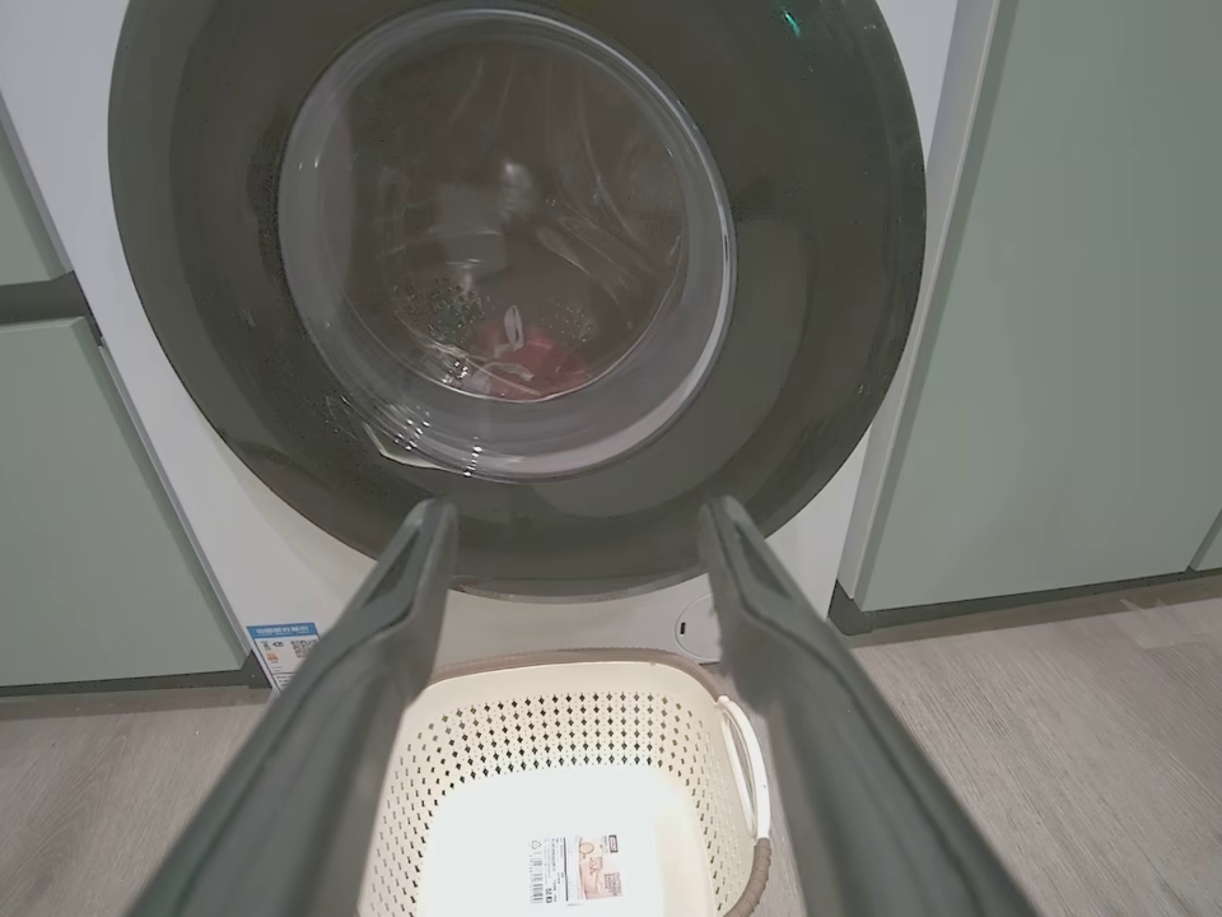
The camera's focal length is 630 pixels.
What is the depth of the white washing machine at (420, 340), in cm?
42.7
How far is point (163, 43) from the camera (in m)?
0.332
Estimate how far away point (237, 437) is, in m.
0.463
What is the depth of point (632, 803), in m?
0.586
